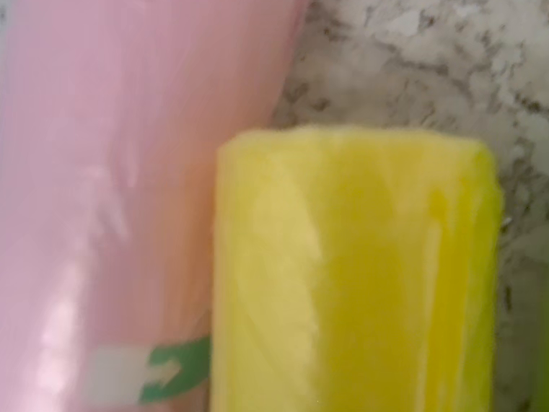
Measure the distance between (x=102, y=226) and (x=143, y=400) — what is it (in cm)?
2.9

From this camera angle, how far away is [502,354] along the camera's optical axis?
0.343ft

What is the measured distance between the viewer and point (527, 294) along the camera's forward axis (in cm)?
10.3

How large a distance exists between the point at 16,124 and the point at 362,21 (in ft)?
0.241

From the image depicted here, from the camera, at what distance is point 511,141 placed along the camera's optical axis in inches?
4.05

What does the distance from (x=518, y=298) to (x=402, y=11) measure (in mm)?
66

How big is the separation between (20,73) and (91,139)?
0.017m

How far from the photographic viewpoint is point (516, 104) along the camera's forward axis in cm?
10.2

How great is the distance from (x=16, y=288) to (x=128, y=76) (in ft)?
0.123

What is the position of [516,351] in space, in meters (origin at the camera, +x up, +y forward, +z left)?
(-0.031, 0.104, -0.055)

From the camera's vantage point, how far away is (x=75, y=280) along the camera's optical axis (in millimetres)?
83

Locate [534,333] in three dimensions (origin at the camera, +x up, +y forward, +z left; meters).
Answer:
(-0.027, 0.103, -0.059)

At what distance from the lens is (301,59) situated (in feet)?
0.381

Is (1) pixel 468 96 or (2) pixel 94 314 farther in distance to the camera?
(1) pixel 468 96

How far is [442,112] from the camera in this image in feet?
0.351

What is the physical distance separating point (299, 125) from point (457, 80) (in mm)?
38

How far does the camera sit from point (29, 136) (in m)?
0.085

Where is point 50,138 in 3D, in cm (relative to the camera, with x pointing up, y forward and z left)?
(1.0, 8.4, 3.5)

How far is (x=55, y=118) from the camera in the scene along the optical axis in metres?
0.083
